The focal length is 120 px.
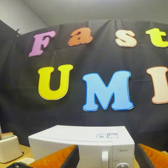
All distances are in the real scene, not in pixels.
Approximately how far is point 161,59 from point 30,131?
119.6 centimetres

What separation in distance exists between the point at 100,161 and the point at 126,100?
1.684ft

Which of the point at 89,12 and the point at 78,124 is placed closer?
the point at 78,124

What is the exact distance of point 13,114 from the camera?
2.909 ft

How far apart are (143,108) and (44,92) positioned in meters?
0.739

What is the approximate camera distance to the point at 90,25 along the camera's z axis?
1.037 meters

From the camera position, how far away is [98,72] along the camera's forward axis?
2.801 ft

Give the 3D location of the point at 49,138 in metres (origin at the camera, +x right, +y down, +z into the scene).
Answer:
(-0.137, 0.219, 0.384)

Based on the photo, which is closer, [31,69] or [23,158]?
[23,158]

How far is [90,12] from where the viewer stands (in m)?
1.396

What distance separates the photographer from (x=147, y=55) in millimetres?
762

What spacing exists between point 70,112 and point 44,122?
238mm

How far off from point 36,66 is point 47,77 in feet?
0.613

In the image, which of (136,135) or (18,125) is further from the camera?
(18,125)

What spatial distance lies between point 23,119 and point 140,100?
0.932 meters

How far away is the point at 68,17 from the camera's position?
4.998 feet

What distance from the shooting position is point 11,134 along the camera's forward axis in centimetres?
55.8

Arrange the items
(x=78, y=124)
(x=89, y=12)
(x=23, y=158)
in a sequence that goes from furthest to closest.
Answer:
(x=89, y=12), (x=78, y=124), (x=23, y=158)

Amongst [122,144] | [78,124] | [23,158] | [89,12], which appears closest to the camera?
[122,144]

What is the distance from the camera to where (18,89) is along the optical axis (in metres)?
0.946

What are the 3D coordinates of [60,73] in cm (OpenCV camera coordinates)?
(-18.6, -9.7, 94.2)

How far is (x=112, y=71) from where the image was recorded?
2.699 ft

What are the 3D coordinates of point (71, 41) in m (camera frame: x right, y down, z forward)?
(-0.125, -0.438, 1.017)
